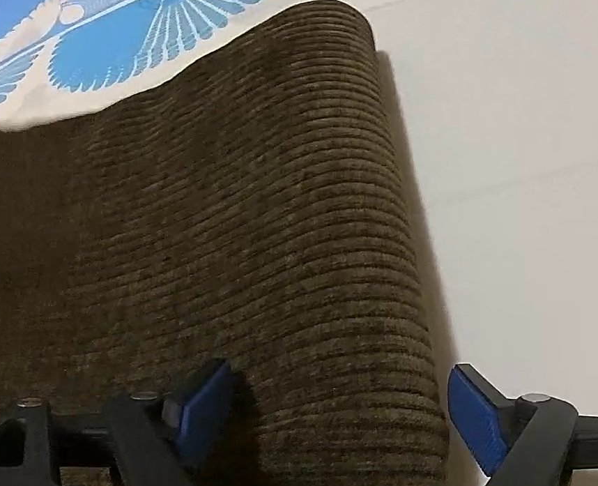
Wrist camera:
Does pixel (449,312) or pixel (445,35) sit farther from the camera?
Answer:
Pixel (445,35), it's more distant.
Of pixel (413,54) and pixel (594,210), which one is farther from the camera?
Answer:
I'd go with pixel (413,54).
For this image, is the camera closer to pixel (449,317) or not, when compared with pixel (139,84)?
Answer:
Yes.
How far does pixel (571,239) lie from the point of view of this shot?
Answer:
20.3 cm or so.
